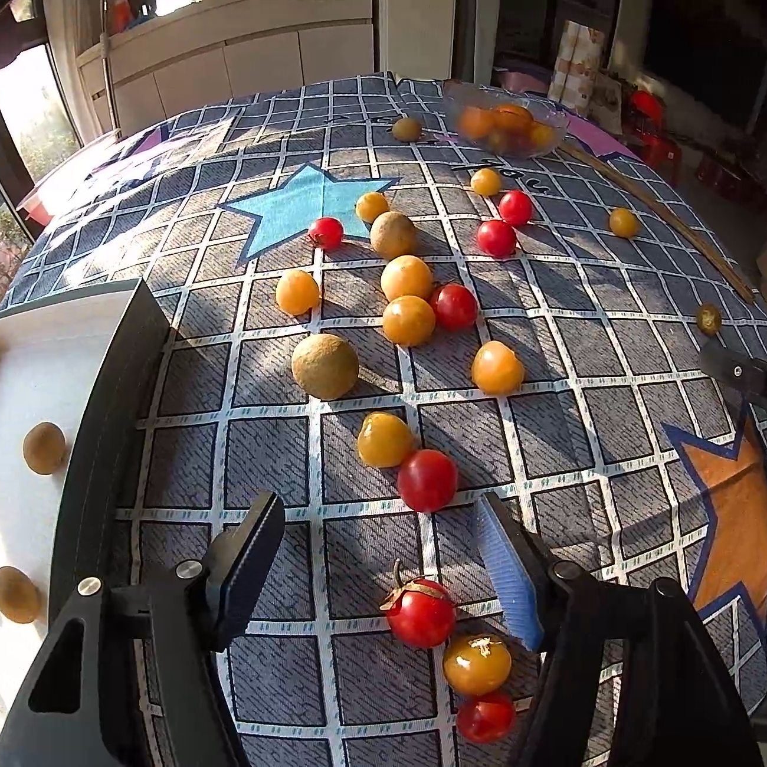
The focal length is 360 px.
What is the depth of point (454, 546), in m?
0.121
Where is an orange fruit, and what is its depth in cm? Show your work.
Location: (407, 318)
Endpoints: (383, 320), (435, 320)
Size in the image = 435 - 383 = 52 px
Actual size ≈ 2.2 cm
Depth = focal length * actual size / size in the image = 360 * 2.2 / 52 = 15.2 cm
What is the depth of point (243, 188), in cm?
23.8
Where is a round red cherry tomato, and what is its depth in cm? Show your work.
Location: (426, 483)
Endpoints: (405, 502), (449, 458)
Size in the image = sqrt((449 - 405)^2 + (502 - 458)^2) = 62 px
Actual size ≈ 2.1 cm
Depth = focal length * actual size / size in the image = 360 * 2.1 / 62 = 12.2 cm
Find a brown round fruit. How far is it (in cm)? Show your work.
Location: (325, 363)
Endpoints: (291, 366), (358, 366)
Size in the image = 358 - 291 = 67 px
Actual size ≈ 2.5 cm
Depth = focal length * actual size / size in the image = 360 * 2.5 / 67 = 13.4 cm
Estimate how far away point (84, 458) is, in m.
0.105
